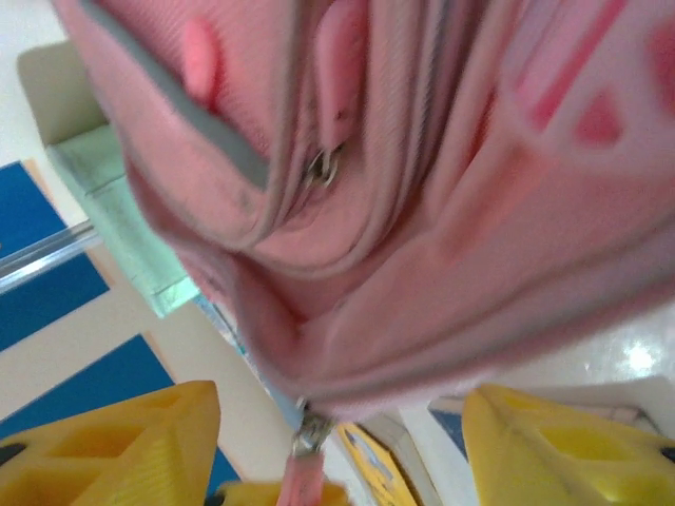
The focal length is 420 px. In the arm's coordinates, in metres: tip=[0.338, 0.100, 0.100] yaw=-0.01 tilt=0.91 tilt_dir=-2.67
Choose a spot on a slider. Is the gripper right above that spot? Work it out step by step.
Slider: at (308, 432)
Where the gripper would land: (341, 401)
Gap right in the image ≈ -0.004 m
Gap up in the image ≈ -0.013 m
Image right, in the arm's axes = (cos(yaw), sin(yaw)) = (cos(-0.01), sin(-0.01)) = (1.000, -0.010)
Image up, in the arm's axes = (-sin(yaw), cos(yaw)) = (0.010, 1.000)
Move = gap right × image right + gap up × image up = -0.004 × (1.000, -0.010) + (-0.013) × (0.010, 1.000) = (-0.004, -0.013) m
Goal = tip + move = (0.338, 0.100) + (-0.004, -0.013) = (0.334, 0.087) m
Length of the move = √((-0.004)² + (-0.013)²) = 0.014 m
Lined up (within 0.02 m)? 0.014 < 0.02, so yes
